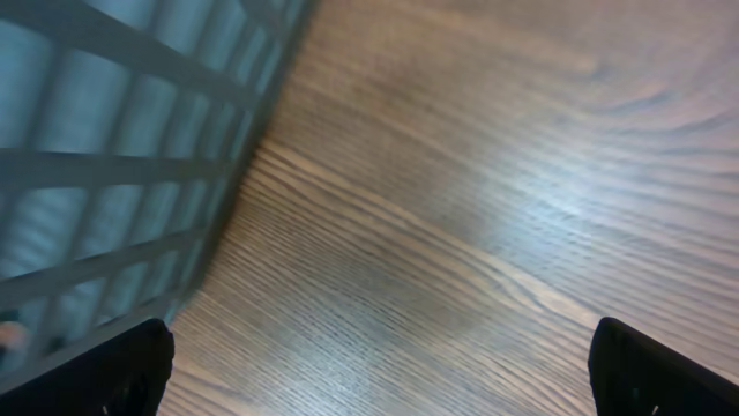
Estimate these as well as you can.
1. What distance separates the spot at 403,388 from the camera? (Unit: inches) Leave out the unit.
9.2
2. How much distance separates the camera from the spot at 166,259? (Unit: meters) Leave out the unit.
0.174
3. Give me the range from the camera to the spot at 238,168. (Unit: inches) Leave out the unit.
8.6
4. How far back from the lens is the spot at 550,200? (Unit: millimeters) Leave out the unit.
213
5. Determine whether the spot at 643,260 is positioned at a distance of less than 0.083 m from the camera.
no
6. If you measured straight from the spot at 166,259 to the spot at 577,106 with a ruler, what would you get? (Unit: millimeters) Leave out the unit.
228
